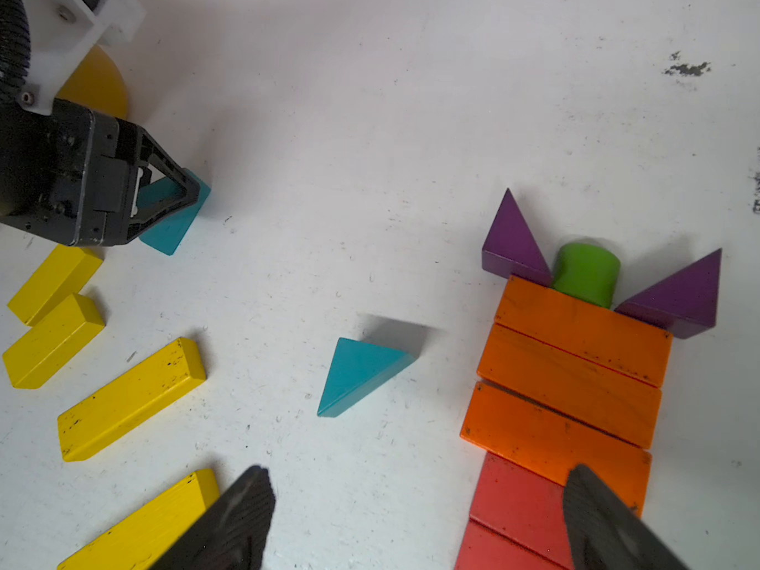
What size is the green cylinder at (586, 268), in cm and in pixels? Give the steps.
Physical size ≈ 3.2 cm
Edge pixels: (579, 299), (593, 245)
Size in pixels = √((593 − 579)² + (299 − 245)²) = 56 px
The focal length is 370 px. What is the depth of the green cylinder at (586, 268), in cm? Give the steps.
Depth = focal length × physical size ÷ size in pixels = 370 × 3.2 ÷ 56 = 21.1 cm
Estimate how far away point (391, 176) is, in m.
0.276
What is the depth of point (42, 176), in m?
0.189
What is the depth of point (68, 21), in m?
0.190
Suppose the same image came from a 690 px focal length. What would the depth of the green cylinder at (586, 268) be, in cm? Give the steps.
Depth = focal length × physical size ÷ size in pixels = 690 × 3.2 ÷ 56 = 39.4 cm
